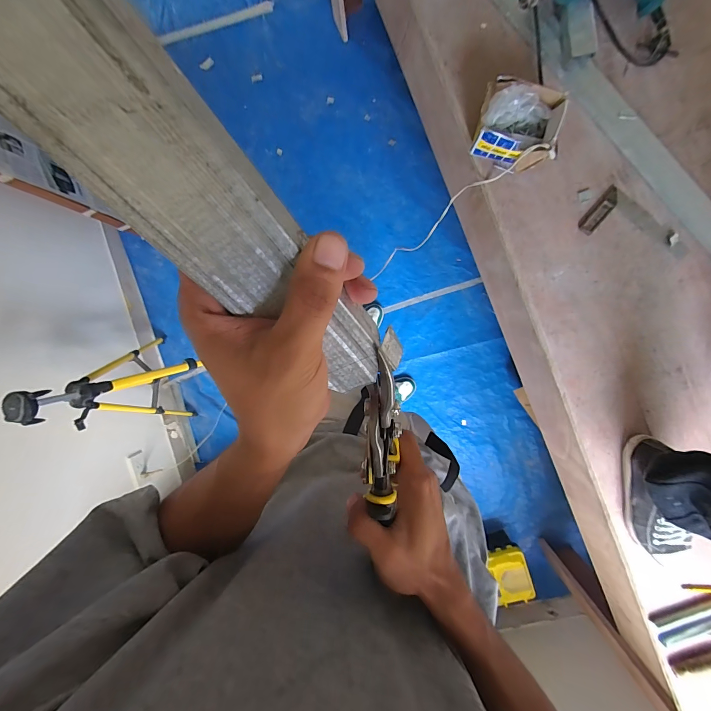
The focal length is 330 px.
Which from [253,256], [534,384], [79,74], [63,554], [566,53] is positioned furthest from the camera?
[534,384]

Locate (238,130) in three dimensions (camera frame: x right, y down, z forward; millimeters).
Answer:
(-485, -932, 1368)

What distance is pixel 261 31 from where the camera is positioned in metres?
1.392

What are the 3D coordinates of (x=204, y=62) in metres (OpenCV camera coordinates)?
(-0.630, -1.225, 1.380)

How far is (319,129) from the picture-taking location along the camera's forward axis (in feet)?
4.646

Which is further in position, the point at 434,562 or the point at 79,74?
the point at 434,562

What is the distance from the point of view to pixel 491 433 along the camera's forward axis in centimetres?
144.5

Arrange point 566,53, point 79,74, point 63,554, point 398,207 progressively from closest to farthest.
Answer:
point 79,74 → point 63,554 → point 566,53 → point 398,207

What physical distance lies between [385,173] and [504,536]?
64.80 inches

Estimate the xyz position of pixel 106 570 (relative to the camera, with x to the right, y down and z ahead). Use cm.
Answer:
(-18.5, 16.0, 24.5)

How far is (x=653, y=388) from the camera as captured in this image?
0.694 metres

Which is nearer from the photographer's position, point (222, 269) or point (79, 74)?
point (79, 74)

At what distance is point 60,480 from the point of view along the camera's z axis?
2.712 ft

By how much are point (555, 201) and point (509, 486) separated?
1.172 meters

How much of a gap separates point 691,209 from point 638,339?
0.271 meters

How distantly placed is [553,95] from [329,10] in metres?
1.300

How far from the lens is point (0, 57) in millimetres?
90

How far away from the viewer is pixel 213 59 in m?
1.385

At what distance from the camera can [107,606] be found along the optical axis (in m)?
0.194

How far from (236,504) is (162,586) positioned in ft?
0.218

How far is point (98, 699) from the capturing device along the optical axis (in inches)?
6.28

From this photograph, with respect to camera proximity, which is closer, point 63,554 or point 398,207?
point 63,554

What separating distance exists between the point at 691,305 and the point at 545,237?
329 mm
